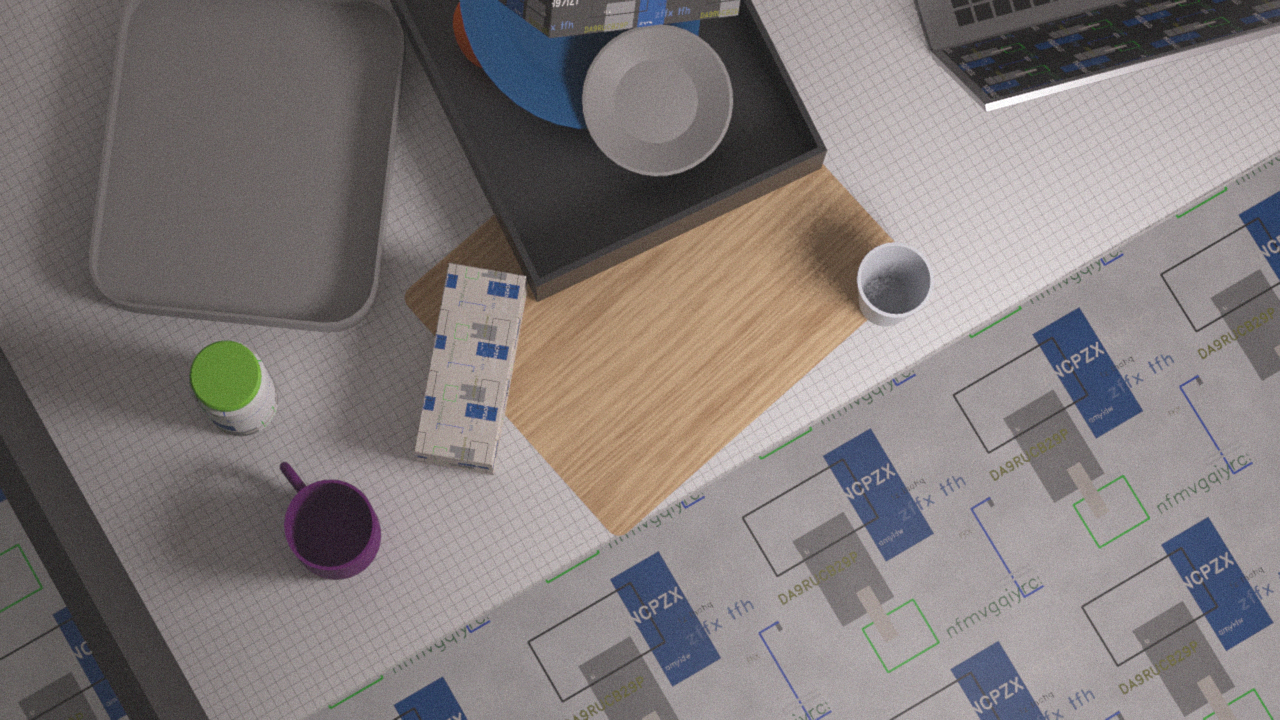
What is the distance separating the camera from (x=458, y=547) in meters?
2.948

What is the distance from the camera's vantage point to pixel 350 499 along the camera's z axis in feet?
9.676

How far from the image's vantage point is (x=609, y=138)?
9.673 feet

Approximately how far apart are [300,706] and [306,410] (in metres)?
0.276

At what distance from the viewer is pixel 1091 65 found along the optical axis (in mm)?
2870

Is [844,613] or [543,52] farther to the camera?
[844,613]

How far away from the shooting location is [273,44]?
3023mm

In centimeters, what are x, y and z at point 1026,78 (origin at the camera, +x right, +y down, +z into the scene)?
(35.2, -25.6, 287.8)

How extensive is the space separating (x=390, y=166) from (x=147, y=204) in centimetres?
23.5

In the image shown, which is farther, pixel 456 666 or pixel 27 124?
pixel 456 666

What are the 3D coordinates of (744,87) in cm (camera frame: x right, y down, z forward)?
(10.0, -26.1, 302.5)

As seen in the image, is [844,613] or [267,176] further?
[844,613]

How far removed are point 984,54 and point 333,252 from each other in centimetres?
64.1

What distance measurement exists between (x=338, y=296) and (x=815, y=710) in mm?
870

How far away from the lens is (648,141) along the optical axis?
2962mm

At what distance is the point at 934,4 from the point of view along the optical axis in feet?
9.955

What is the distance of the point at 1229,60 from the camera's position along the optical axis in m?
3.044

